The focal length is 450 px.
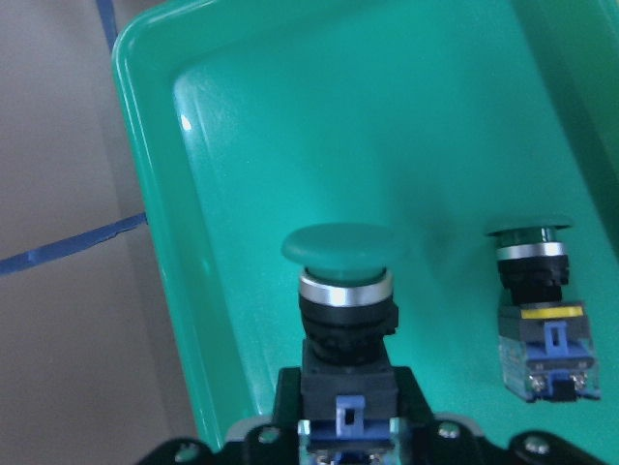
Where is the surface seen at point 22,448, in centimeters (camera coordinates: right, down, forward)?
(-14.7, 11.0, 22.7)

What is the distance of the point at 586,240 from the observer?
0.208m

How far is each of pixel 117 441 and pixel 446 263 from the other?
184 millimetres

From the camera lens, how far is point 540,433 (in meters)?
0.108

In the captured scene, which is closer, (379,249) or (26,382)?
(379,249)

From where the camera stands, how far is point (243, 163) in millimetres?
234

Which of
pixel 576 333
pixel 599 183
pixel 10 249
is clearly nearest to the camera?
pixel 576 333

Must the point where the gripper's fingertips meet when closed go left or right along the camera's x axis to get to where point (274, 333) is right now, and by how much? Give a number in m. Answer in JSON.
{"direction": "left", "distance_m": 0.030}

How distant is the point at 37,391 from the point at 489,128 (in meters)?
0.265

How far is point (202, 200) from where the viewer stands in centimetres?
23.4

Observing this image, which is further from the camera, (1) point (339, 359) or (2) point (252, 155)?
(2) point (252, 155)

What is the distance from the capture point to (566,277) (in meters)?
0.193

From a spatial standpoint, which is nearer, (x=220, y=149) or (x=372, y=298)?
(x=372, y=298)

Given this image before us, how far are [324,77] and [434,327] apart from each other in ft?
0.453

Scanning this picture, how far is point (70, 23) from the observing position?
0.258 m

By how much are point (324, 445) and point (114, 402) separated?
156mm

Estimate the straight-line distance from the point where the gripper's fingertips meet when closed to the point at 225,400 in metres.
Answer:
0.072

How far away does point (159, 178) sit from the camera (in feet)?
0.704

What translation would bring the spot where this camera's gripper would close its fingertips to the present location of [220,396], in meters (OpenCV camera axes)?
(-0.053, 0.017, 0.045)

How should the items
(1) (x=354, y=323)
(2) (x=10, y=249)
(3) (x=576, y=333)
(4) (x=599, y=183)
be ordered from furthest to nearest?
(2) (x=10, y=249), (4) (x=599, y=183), (3) (x=576, y=333), (1) (x=354, y=323)

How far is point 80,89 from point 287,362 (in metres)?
0.188

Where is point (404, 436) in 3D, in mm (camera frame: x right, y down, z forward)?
(23, 50, 111)

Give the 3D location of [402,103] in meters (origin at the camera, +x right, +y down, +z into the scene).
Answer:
(0.046, -0.066, 0.228)

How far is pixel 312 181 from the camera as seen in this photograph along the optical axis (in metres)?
0.228

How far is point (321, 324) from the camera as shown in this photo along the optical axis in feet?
0.416

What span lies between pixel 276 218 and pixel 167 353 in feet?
0.285

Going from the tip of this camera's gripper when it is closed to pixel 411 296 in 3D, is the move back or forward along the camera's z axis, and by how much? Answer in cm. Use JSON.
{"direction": "forward", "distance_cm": 5.5}
